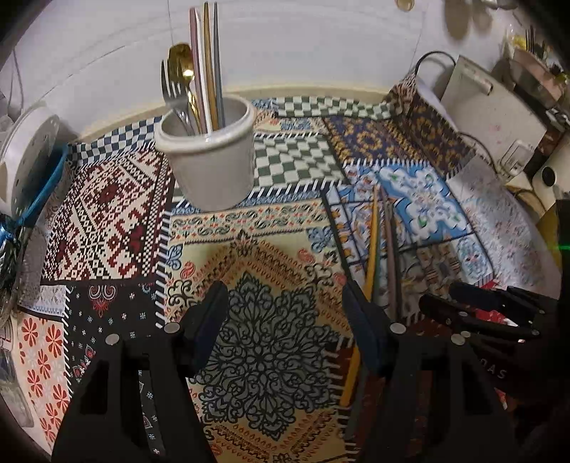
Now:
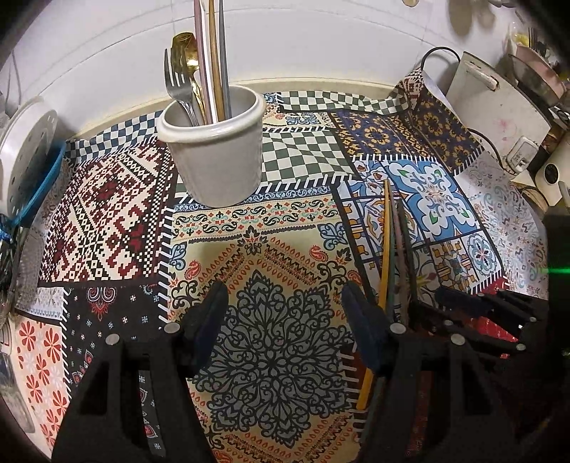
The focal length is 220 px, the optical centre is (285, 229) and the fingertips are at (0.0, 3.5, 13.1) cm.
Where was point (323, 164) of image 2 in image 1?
[314, 169]
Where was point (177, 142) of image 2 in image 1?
[173, 152]
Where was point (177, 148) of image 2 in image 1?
[173, 156]
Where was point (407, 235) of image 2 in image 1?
[394, 239]
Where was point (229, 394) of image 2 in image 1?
[219, 387]
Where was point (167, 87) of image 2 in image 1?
[164, 98]
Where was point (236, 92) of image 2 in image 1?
[229, 102]
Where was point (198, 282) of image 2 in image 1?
[193, 281]
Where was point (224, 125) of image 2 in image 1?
[217, 135]
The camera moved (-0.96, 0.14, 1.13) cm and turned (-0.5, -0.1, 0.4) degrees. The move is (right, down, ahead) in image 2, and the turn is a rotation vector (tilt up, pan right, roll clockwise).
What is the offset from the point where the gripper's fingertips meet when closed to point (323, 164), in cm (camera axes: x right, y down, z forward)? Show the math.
In image 1: (314, 169)
Lens distortion: small
With the camera's turn undone = (314, 169) rotated by (0.5, 0.1, -0.4) degrees = (314, 167)
Parallax in x = 314 − 323 = -9 px, too small to triangulate
Estimated depth ≈ 23.9 cm
Right of the camera ≈ 4.4 cm
Down from the camera ≈ -7.4 cm
From the fingertips = (right, down, depth) − fingertips = (4.4, -7.4, 23.9) − (0.0, 3.5, 13.1) = (4.4, -10.9, 10.8) cm
If I closed now, would that point be between the fingertips? no
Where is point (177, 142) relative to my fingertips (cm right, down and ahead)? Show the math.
In image 1: (173, 152)
Lens distortion: too large to triangulate
Estimated depth ≈ 13.3 cm
Right of the camera ≈ -7.6 cm
Down from the camera ≈ -6.1 cm
From the fingertips = (right, down, depth) − fingertips = (-7.6, -6.1, 13.3) − (0.0, 3.5, 13.1) = (-7.6, -9.6, 0.2) cm
If I closed now, would that point be between the fingertips? no
